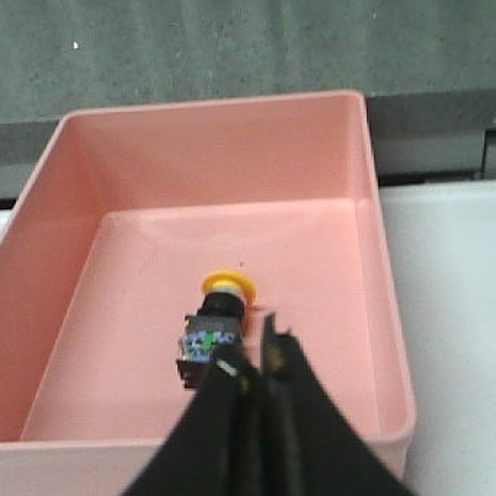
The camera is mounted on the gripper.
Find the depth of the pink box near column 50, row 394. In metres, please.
Somewhere near 0.462 m.
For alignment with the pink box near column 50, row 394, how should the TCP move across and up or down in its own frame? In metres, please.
You'd move 0.130 m to the left and 0.209 m down.
